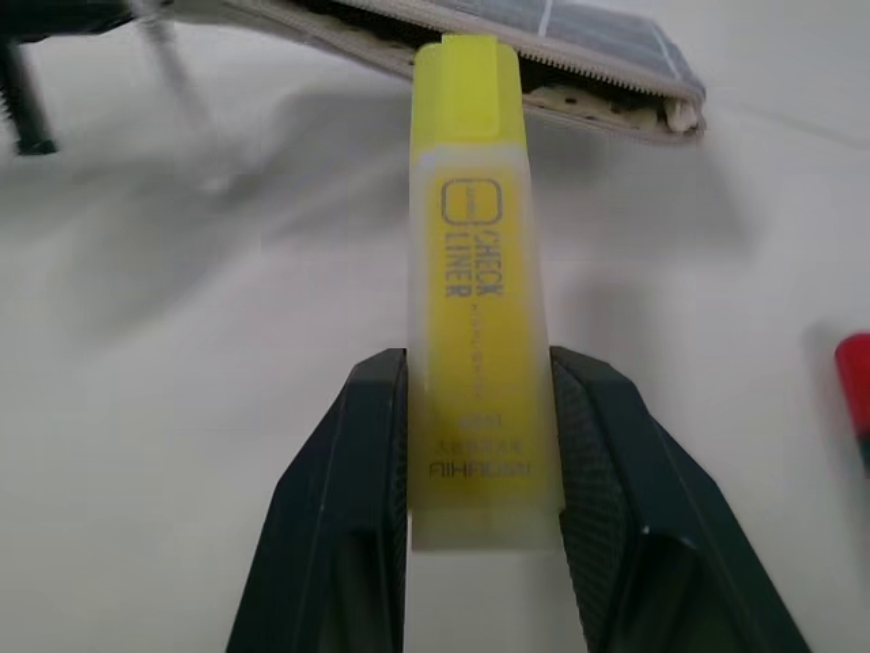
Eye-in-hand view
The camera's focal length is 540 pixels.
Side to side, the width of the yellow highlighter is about 2.2 cm.
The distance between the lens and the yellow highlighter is 7.9 cm.
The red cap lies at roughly 14.8 cm from the camera.
